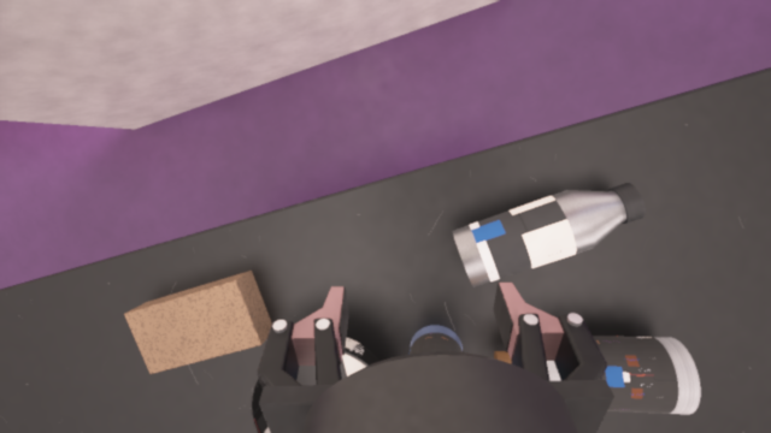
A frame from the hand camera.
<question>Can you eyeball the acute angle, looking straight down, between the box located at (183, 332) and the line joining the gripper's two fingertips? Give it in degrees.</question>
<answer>approx. 17°</answer>
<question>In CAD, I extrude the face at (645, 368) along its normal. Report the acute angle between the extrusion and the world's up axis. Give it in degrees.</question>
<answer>approx. 38°</answer>
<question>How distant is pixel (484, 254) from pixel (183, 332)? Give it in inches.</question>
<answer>approx. 12 inches</answer>
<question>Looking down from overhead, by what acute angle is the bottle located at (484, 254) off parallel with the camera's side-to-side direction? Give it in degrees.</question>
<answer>approx. 22°</answer>
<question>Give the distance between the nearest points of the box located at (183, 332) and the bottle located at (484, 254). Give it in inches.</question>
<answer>approx. 8 inches</answer>
